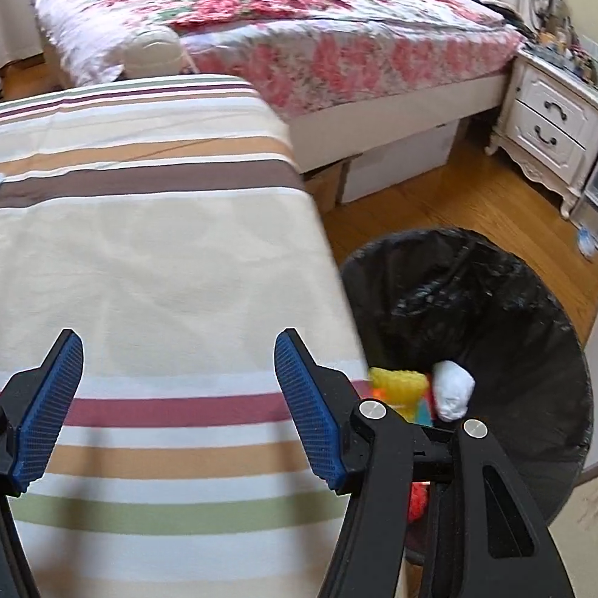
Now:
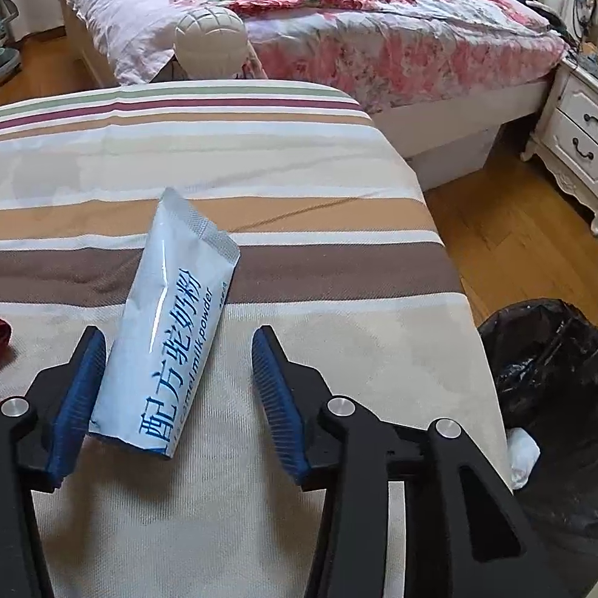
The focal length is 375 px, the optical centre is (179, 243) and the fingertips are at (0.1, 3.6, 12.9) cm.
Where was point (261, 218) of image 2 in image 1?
[143, 154]
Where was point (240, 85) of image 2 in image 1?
[156, 81]
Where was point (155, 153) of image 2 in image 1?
[82, 127]
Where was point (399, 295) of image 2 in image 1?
[234, 188]
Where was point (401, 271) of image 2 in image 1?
[242, 176]
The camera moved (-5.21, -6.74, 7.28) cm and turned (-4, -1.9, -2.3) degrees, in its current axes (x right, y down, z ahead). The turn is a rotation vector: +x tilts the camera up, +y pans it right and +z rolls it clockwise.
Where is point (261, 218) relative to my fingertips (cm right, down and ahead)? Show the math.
Match in image 1: (143, 154)
Lens distortion: small
Corrected for the turn = (143, 154) rotated by (4, 1.9, 2.3) degrees = (159, 125)
Disparity in x = 159 - 261 = -102 px
Pixels from centre = 159 - 179 = -20 px
Depth = (focal length * move right - pixels from centre * move ahead) / disparity = (375 * (-5.21) - (-20) * 7.28) / (-102) = (-1953.75 - (-145.6)) / (-102) = -1808.15 / (-102) = 17.7 cm
Right of the camera = (x - centre x) * depth / focal length = (261 - 179) * 17.7 / 375 = 3.9 cm
Down from the camera = (y - centre y) * depth / focal length = (218 - 243) * 17.7 / 375 = -1.2 cm
Offset = (right, down, depth) - fingertips = (3.9, -1.2, 17.7) - (0.1, 3.6, 12.9) = (3.8, -4.8, 4.8) cm
Would closing now pinch that exact spot? no
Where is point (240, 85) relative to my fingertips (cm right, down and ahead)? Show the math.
Match in image 1: (156, 81)
Lens distortion: too large to triangulate
Estimated depth ≈ 26.6 cm
Right of the camera ≈ 4.6 cm
Down from the camera ≈ -12.0 cm
Offset = (right, down, depth) - fingertips = (4.6, -12.0, 26.6) - (0.1, 3.6, 12.9) = (4.5, -15.6, 13.7) cm
Would closing now pinch that exact spot? no
